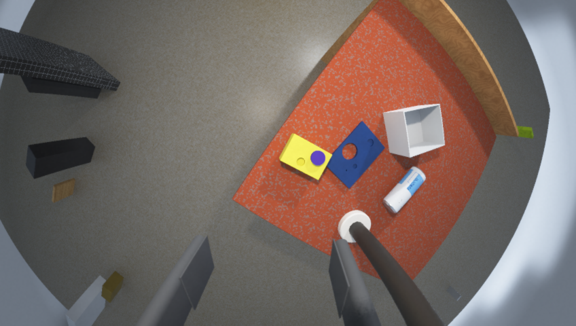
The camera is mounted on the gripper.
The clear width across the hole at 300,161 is 19 millimeters.
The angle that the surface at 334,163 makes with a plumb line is 90°.
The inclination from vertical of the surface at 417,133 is 90°.
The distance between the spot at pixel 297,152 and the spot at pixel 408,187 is 305 millimeters.
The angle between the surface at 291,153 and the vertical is 90°.
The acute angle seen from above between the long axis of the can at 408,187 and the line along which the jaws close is 44°.
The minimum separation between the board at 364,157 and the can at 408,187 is 96 millimeters.
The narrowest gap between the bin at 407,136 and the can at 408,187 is 52 millimeters.
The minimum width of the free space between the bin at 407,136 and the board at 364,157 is 17 millimeters.
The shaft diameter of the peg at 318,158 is 31 millimeters.
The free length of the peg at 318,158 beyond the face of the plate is 8 millimeters.
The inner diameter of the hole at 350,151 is 41 millimeters.
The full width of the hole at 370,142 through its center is 19 millimeters.
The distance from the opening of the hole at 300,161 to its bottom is 8 millimeters.
